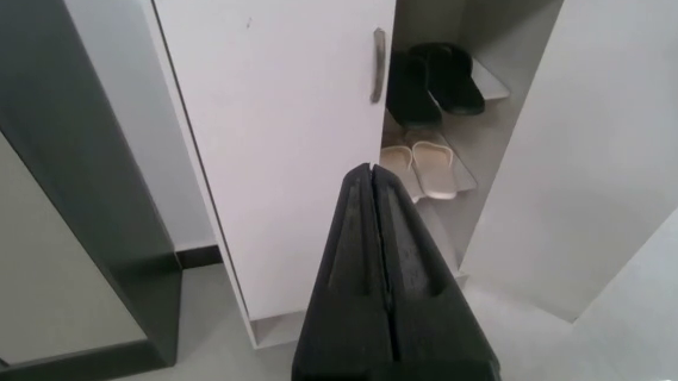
From the camera's viewpoint, the farther of point column 156, row 45 and point column 349, row 82 is point column 349, row 82.
The camera is separated from point column 526, row 135 by 693 mm.
Out of point column 554, row 238 and point column 281, row 333, closest to the camera is point column 554, row 238.
In this photo, of point column 149, row 168 and point column 433, row 57, the more distant one is point column 149, row 168.
Measured in 3D, the distance from point column 349, row 82 to point column 526, row 135 is 359 mm.
